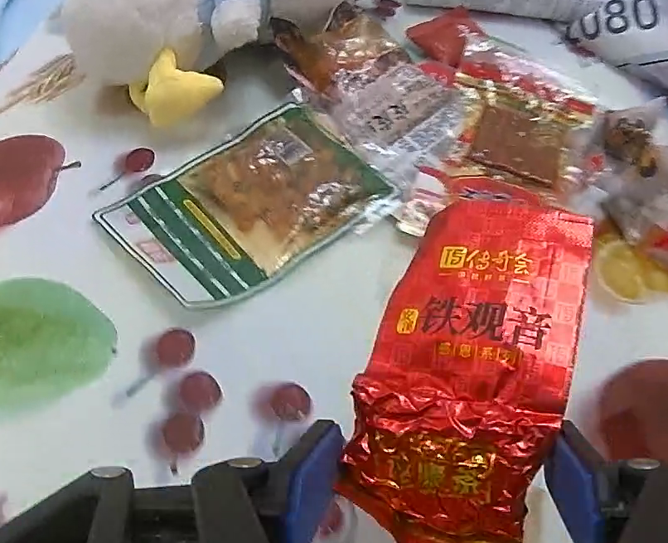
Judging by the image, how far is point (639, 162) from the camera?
0.34 m

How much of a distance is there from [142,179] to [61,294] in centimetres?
9.0

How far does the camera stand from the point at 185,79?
13.46 inches

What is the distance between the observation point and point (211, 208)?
1.094 feet

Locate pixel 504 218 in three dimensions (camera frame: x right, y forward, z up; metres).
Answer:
(0.047, 0.167, 0.015)

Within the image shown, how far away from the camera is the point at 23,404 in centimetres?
24.7

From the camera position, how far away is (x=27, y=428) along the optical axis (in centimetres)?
24.0

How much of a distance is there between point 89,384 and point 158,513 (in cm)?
18.1

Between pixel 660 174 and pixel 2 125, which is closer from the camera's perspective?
pixel 660 174

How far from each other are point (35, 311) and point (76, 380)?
1.90 inches

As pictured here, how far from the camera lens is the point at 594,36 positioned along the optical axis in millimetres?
473

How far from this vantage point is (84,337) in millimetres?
274

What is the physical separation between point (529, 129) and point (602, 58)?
0.19 metres

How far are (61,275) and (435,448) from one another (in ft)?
0.76

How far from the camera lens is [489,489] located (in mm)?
134

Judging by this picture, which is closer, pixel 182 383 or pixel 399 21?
pixel 182 383

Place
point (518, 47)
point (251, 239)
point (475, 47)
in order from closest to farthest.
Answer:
point (251, 239)
point (475, 47)
point (518, 47)

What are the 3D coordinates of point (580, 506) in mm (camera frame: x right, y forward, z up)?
(45, 104, -44)

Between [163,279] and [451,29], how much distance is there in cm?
29.3

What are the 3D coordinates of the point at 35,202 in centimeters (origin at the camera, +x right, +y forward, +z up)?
(-17.5, 32.9, 4.0)

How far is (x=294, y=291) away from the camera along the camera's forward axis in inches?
11.97

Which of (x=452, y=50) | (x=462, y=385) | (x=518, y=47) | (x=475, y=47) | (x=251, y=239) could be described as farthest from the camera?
(x=518, y=47)

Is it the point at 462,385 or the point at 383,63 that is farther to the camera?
the point at 383,63
